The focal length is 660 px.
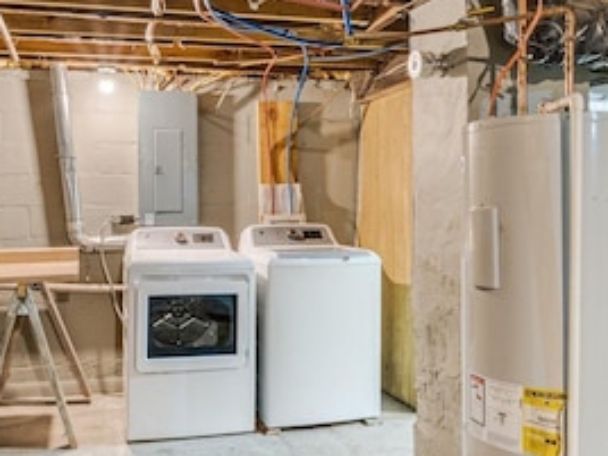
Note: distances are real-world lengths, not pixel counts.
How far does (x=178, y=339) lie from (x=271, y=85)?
1928 millimetres

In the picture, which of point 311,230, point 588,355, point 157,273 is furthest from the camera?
point 311,230

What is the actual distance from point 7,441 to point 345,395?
1824mm

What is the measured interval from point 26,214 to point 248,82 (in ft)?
5.53

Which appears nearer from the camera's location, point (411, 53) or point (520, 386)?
point (520, 386)

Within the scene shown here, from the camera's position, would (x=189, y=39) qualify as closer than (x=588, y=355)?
No

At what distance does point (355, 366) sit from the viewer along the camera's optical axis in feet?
12.2

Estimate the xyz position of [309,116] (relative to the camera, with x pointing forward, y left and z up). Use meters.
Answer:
(4.50, -0.02, 0.75)

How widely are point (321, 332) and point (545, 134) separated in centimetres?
202

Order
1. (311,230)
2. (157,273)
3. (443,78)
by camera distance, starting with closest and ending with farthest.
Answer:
(443,78)
(157,273)
(311,230)

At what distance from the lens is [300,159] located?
446cm

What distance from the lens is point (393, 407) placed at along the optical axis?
4.09 m

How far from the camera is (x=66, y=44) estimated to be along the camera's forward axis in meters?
3.69

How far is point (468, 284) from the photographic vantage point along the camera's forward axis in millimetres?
2089

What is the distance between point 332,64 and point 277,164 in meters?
0.72

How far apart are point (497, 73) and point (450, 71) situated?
0.23m

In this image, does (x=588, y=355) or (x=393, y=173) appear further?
(x=393, y=173)

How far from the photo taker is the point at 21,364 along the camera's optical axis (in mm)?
4017

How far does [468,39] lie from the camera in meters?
2.51

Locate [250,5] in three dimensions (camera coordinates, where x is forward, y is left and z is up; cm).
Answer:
(305, 26, 103)

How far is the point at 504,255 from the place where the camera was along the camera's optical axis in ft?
6.41

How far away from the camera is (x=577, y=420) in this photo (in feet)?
6.07

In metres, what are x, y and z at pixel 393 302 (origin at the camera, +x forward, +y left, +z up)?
(4.22, -0.55, -0.48)
